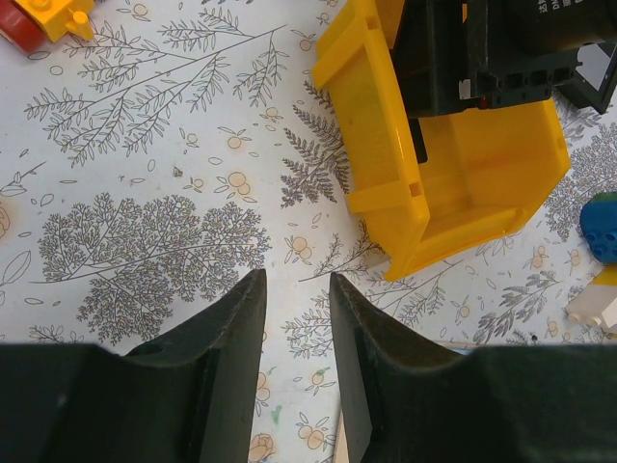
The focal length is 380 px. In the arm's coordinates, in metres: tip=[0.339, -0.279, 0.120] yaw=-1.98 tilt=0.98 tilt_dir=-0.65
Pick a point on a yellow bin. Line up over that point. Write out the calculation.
Yellow bin: pixel (496, 163)
Where the gripper would land: (244, 272)
Error right in the picture ~ 0.175 m
Error up in the picture ~ 0.079 m
Picture right, in the arm's axes = (cos(yaw), sin(yaw)) = (cos(-1.98), sin(-1.98)) = (-0.398, -0.917)
Picture up, in the arm's axes = (-sin(yaw), cos(yaw)) = (0.917, -0.398)
Move = error right * picture right + error up * picture up = 0.175 * (-0.398, -0.917) + 0.079 * (0.917, -0.398) = (0.003, -0.192) m
Goal = tip + move = (0.339, -0.279) + (0.003, -0.192) = (0.342, -0.471) m
Length of the move = sqrt(0.003**2 + (-0.192)**2) = 0.192 m
Lined up to begin with (within 0.02 m)? 0.192 >= 0.02, so no
